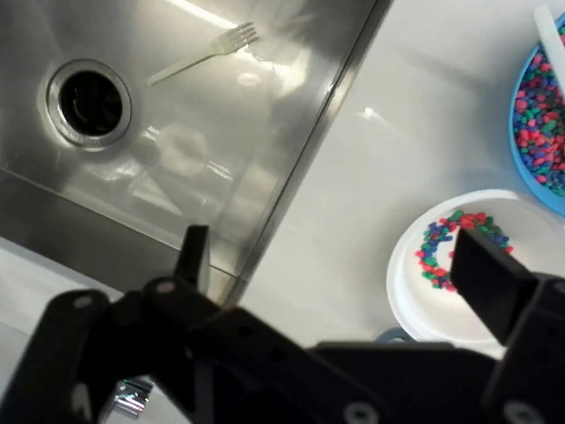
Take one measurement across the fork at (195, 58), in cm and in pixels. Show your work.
Actual span: about 15.0 cm
Endpoints: (149, 84), (254, 28)
Span in pixels = sqrt((254 - 149)^2 + (84 - 28)^2) = 119 px
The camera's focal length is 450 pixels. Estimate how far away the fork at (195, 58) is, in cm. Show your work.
Depth = focal length * actual span / span in pixels = 450 * 15.0 / 119 = 56.7 cm
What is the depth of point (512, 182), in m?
0.400
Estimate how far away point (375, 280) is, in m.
0.446
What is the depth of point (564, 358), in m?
0.084
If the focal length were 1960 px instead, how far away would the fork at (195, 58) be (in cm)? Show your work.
Depth = focal length * actual span / span in pixels = 1960 * 15.0 / 119 = 247.1 cm
